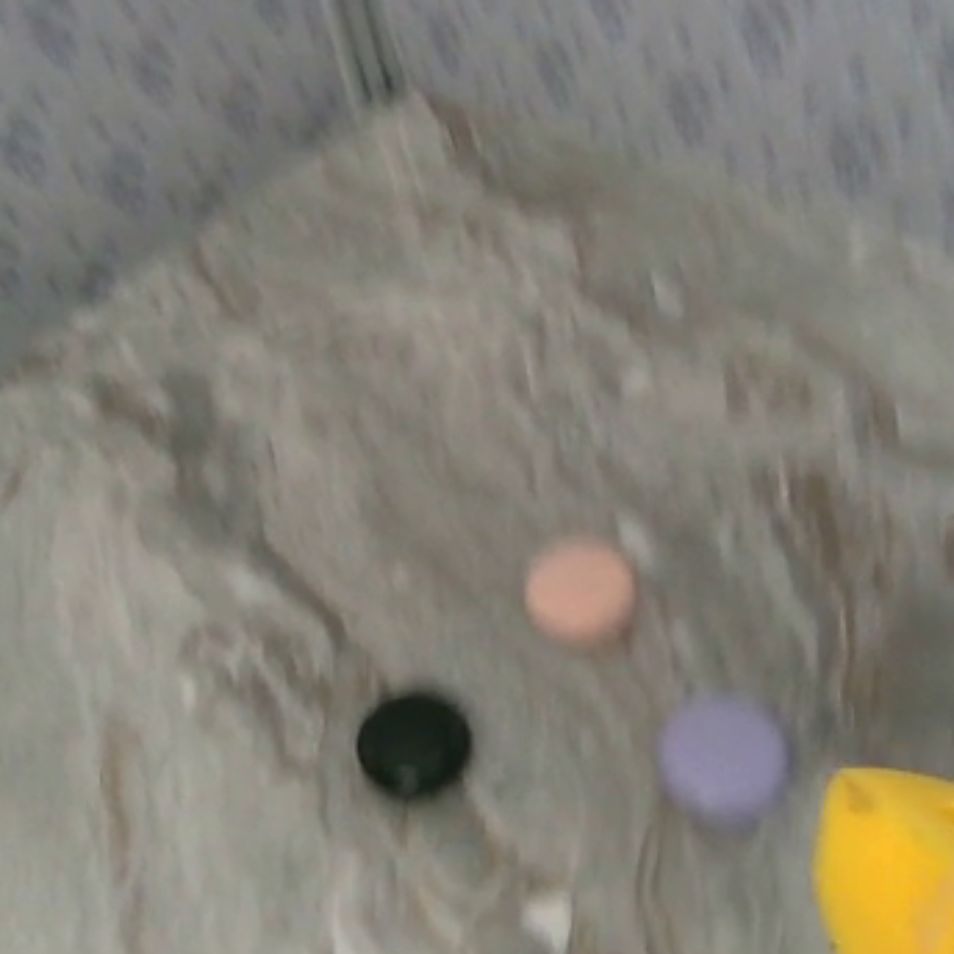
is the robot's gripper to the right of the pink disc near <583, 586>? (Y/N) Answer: N
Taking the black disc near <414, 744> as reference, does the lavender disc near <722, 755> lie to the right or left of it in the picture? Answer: right
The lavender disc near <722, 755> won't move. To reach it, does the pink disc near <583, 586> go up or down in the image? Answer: down
